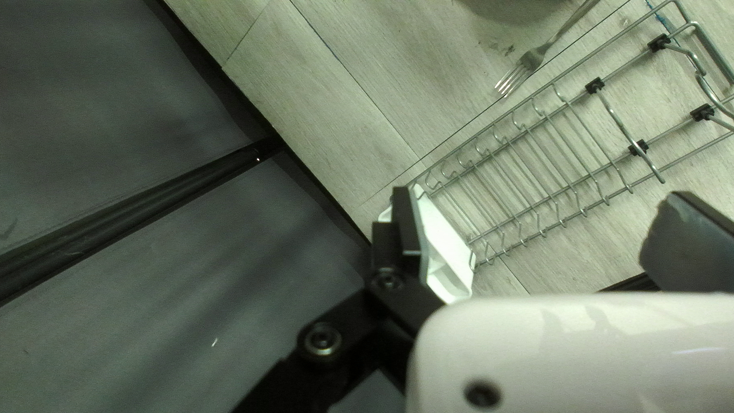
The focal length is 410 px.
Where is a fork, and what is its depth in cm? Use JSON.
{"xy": [518, 73], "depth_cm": 50.3}
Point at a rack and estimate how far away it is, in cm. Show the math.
Location: (523, 178)
Opposite edges: (542, 86), (618, 194)
Size in the image = √((618 - 542)² + (194 - 86)²) = 132 px
Physical size ≈ 16.5 cm
Depth = focal length · physical size / size in the image = 410 · 16.5 / 132 = 51.2 cm
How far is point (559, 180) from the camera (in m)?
0.53
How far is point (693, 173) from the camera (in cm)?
47.7
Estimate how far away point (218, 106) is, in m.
0.71
